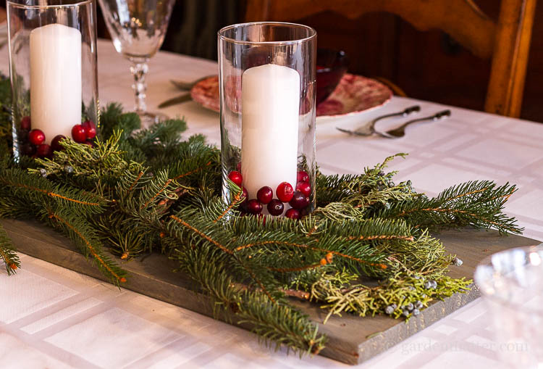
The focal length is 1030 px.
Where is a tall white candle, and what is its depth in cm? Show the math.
Location: (270, 126)
Opposite edges: (273, 64), (274, 196)
Apparent size = √((274 - 273)² + (196 - 64)²) = 132 px
True size ≈ 12.8 cm
Distance from the camera = focal length × true size / apparent size = 1030 × 12.8 / 132 = 99.9 cm
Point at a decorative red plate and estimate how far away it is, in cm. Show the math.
Location: (334, 105)
Opposite edges: (190, 93), (390, 96)
Apparent size = √((390 - 190)² + (96 - 93)²) = 200 px
True size ≈ 30.3 cm
Distance from the camera = focal length × true size / apparent size = 1030 × 30.3 / 200 = 156.0 cm
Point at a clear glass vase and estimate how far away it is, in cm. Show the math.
Location: (269, 115)
Opposite edges: (263, 22), (275, 214)
Apparent size = √((275 - 263)² + (214 - 22)²) = 192 px
True size ≈ 18.7 cm
Distance from the camera = focal length × true size / apparent size = 1030 × 18.7 / 192 = 100.3 cm
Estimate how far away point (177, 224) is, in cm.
98.5
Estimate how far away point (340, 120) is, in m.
1.489
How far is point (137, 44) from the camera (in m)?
1.467
